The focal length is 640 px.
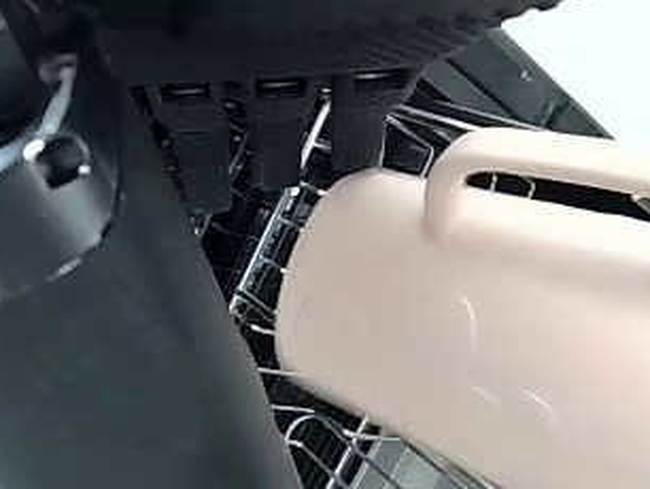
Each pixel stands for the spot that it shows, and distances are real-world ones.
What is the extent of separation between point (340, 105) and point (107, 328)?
5.8cm

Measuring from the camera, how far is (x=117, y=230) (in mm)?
66

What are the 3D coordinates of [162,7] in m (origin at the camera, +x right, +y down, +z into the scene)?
(-0.016, -0.023, 0.060)

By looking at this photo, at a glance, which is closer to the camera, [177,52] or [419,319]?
[177,52]

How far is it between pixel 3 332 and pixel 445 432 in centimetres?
14.8

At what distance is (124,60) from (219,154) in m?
0.044

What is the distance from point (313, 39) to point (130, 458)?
5.4 centimetres

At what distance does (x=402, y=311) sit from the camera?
0.193 metres

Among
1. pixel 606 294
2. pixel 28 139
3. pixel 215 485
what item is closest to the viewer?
pixel 28 139

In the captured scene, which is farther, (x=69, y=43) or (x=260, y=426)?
(x=260, y=426)

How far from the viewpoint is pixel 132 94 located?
0.075m

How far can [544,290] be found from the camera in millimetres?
178

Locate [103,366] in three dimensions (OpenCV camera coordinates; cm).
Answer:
(-2.5, 1.4, 6.9)

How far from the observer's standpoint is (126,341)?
2.72 inches

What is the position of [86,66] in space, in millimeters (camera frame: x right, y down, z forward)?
(-24, -18, 62)

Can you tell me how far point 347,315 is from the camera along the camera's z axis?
0.201 m

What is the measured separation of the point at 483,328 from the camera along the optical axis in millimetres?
183

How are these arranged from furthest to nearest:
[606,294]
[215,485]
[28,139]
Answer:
[606,294]
[215,485]
[28,139]

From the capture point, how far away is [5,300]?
0.061 metres

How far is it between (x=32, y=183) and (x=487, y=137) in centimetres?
13.9

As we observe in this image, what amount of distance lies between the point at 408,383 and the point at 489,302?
0.106 ft

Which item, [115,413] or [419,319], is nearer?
[115,413]

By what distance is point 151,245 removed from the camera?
0.232 ft
